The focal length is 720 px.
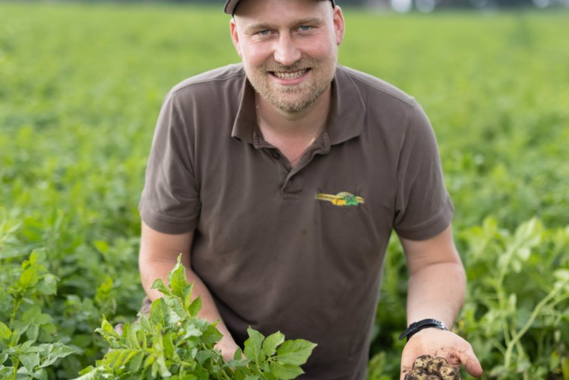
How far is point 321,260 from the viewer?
2552mm

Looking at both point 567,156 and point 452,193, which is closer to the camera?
point 452,193

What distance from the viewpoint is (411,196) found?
102 inches

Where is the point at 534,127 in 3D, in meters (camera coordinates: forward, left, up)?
(7.33, -2.58, 0.64)

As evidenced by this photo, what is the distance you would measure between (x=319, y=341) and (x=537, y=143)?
5078 millimetres

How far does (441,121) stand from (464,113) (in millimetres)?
669

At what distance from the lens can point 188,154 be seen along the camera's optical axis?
2.57 metres

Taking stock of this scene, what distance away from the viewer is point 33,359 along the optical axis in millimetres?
2092

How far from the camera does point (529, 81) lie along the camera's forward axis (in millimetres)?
11179

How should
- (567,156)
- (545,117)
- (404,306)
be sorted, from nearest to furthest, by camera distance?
1. (404,306)
2. (567,156)
3. (545,117)

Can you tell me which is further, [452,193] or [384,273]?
[452,193]

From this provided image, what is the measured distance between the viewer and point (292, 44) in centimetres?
238

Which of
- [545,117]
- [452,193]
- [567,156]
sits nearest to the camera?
[452,193]

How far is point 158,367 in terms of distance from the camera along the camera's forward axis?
1.74 meters

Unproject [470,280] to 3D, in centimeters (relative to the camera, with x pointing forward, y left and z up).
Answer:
(362, -95, -46)

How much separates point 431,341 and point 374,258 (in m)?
0.47

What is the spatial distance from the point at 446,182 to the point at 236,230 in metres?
2.33

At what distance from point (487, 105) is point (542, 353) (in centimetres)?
572

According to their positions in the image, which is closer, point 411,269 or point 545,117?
point 411,269

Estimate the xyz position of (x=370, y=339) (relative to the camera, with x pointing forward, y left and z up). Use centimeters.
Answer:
(299, -36, -62)

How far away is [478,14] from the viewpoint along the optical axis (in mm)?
53410

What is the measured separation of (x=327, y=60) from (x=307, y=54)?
0.07 metres

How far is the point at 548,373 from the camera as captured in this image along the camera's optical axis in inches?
126
